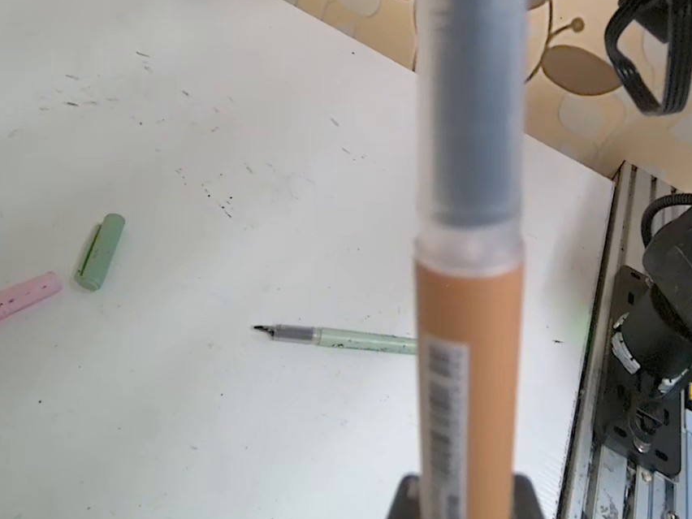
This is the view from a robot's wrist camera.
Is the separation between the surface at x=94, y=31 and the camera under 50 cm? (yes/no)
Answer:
No
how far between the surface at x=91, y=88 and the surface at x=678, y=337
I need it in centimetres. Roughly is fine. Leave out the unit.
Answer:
54
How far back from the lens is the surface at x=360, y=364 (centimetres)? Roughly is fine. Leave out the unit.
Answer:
41
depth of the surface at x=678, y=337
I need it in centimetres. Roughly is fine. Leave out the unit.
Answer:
39
